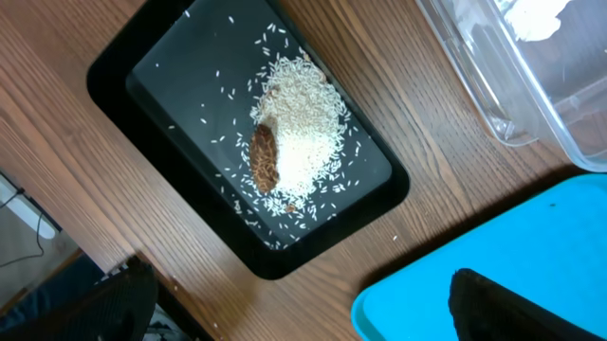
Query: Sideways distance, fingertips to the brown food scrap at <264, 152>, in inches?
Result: 1.5 inches to the left
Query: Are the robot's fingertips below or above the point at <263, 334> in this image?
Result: above
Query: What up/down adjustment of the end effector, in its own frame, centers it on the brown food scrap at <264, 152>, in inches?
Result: 1.6 inches down
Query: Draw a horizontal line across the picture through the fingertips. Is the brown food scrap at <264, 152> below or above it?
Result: above
